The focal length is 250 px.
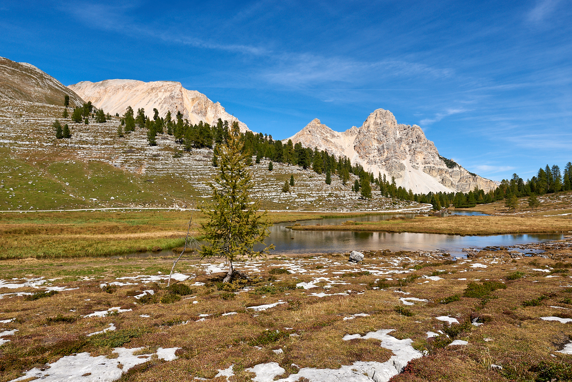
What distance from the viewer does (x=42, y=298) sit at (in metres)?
16.8

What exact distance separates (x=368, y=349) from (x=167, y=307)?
12603 millimetres

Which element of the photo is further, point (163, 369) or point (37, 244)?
point (37, 244)

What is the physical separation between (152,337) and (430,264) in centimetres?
3032

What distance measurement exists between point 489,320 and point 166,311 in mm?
17394

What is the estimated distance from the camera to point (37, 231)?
146 ft

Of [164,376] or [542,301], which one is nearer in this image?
[164,376]

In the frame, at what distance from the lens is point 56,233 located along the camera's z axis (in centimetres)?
4516

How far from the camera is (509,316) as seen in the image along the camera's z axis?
12305 millimetres

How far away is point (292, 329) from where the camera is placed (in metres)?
12.0

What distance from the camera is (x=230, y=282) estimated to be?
22234 millimetres

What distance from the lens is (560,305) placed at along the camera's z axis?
43.3 feet

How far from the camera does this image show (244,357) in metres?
9.31

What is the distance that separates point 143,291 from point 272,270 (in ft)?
41.9

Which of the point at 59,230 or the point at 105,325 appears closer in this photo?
the point at 105,325

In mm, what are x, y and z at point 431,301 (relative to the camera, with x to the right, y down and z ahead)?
(9380, 7118, 16000)

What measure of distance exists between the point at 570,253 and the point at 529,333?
38.1 metres

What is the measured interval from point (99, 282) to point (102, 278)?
2.20 m

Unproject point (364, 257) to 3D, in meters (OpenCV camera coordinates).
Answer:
(11.81, 9.95, 37.16)

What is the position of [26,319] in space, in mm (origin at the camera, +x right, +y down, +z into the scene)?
(-13527, 6704, 12914)

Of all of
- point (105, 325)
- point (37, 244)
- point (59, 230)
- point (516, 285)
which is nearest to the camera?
point (105, 325)

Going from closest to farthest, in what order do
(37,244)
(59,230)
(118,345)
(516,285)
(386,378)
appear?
1. (386,378)
2. (118,345)
3. (516,285)
4. (37,244)
5. (59,230)

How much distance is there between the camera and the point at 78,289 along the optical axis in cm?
1938
